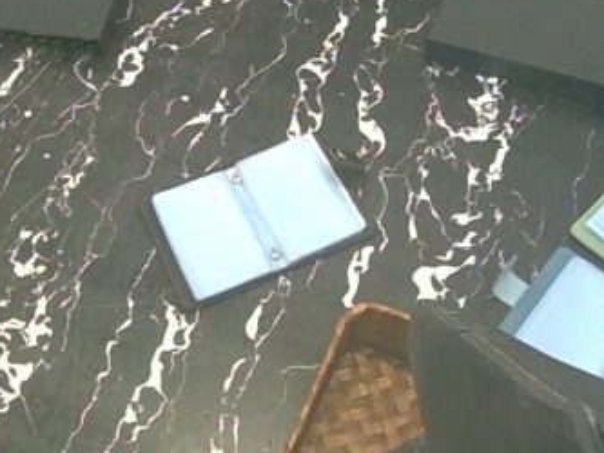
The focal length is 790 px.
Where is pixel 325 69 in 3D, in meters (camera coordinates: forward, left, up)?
(0.679, -0.018, 0.134)

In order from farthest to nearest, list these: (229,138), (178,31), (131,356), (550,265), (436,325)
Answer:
(178,31), (229,138), (550,265), (131,356), (436,325)

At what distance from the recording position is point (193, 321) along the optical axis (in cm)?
56.9

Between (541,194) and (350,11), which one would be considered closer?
(541,194)

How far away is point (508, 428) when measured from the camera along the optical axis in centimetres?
10.7

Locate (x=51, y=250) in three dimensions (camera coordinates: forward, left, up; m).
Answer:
(0.592, 0.195, -0.019)

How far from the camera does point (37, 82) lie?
2.189ft

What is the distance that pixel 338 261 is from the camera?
59.5 cm

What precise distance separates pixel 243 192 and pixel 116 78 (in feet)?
0.54

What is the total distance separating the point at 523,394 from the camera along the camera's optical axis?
10.1cm

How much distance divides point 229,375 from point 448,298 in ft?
0.55

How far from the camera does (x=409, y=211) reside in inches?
24.24

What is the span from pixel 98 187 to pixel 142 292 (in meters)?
0.10

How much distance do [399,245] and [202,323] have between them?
0.16 metres

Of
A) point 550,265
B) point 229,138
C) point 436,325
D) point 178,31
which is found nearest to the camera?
point 436,325

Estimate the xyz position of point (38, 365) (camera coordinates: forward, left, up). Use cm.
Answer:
(55.0, 19.0, -10.0)

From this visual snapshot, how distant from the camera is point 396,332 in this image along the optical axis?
1.684 ft

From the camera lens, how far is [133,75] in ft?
2.21

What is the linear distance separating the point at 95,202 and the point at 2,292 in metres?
0.10

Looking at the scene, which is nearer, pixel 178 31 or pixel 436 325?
pixel 436 325

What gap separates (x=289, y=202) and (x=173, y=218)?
90mm

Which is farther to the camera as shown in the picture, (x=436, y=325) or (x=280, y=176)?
(x=280, y=176)

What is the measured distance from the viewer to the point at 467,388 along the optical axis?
121 millimetres
